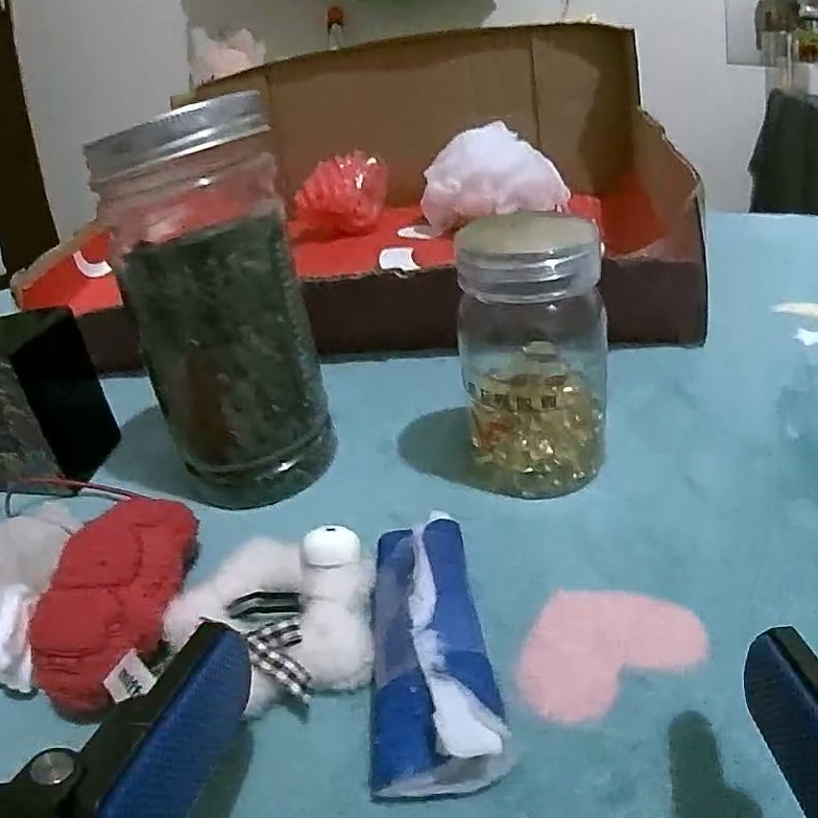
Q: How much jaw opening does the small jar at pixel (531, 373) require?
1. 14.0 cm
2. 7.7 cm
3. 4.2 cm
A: 3
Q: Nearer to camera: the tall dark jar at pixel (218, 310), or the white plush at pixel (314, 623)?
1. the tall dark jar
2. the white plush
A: 2
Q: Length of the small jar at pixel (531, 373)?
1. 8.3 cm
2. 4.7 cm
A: 1
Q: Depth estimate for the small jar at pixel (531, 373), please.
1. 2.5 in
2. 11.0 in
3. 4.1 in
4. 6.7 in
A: 4
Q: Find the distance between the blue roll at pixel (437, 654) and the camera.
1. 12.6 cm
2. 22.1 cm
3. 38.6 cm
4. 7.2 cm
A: 1
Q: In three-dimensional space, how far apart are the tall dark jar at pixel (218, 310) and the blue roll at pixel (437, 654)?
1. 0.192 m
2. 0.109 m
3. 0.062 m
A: 2
